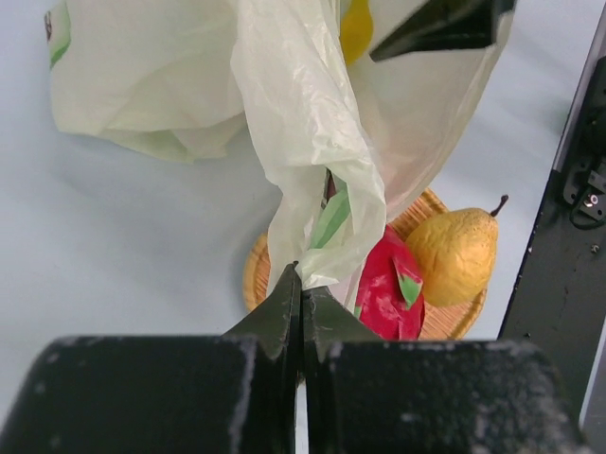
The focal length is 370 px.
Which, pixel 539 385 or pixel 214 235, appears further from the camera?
pixel 214 235

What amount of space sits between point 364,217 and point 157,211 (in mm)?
236

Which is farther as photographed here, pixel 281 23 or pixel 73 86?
pixel 73 86

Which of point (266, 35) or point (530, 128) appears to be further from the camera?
point (530, 128)

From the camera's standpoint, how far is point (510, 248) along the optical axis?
392 mm

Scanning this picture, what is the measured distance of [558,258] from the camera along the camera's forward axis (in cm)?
40.2

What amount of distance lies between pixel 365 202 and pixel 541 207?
1.239ft

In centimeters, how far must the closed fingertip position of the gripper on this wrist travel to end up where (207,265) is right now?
18.3

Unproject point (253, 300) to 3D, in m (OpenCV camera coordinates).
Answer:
(-0.043, 0.057, 0.297)

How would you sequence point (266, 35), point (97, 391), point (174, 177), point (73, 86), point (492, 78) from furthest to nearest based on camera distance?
point (492, 78) → point (174, 177) → point (73, 86) → point (266, 35) → point (97, 391)

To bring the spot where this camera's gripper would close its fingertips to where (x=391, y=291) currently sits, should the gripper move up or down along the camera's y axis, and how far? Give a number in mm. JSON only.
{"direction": "down", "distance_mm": 24}

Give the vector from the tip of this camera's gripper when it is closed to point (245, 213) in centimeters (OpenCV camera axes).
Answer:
(-5.1, -3.2, 17.5)

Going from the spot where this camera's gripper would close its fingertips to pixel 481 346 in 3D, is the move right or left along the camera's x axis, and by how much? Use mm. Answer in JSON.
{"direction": "right", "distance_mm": 18}

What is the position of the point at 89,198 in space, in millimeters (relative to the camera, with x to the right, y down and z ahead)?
(-174, -25, 295)

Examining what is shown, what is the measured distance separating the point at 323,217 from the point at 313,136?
0.029 metres

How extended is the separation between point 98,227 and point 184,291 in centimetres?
8.5

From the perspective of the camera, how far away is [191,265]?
0.310 meters

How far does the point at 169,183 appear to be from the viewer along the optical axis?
31.1 cm

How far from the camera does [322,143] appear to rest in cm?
10.9

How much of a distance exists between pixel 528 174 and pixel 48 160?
46.5 cm

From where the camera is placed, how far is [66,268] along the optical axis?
286 mm

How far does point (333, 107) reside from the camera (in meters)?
0.109

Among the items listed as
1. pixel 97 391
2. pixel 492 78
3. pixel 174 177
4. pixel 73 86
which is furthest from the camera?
pixel 492 78

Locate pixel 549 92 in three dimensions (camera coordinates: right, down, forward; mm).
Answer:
(281, -159, 423)

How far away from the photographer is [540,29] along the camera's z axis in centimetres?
42.8

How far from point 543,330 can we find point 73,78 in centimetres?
48.2

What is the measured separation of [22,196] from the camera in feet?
0.928
